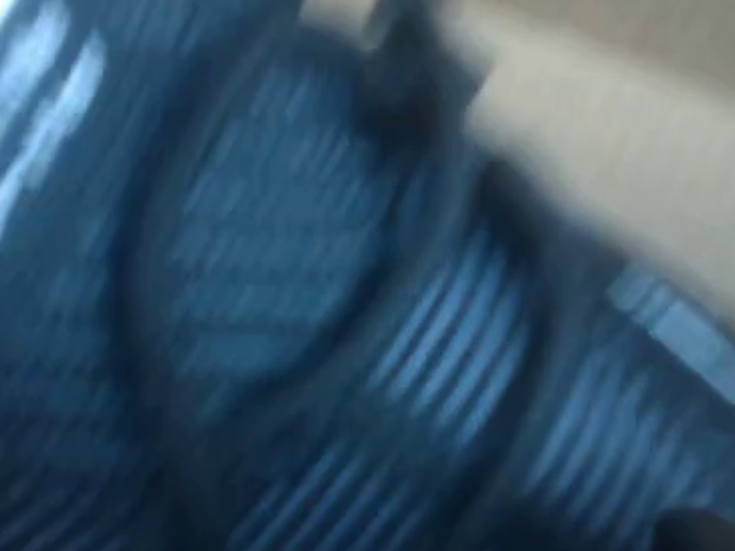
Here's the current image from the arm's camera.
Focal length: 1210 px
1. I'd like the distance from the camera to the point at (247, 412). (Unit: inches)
~4.7 inches
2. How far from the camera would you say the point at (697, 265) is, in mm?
~200 millimetres
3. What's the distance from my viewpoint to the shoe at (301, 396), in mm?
~121 millimetres
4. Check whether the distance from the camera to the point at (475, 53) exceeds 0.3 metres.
Nope
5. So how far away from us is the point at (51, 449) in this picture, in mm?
~119 millimetres
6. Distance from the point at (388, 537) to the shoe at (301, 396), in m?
~0.017 metres
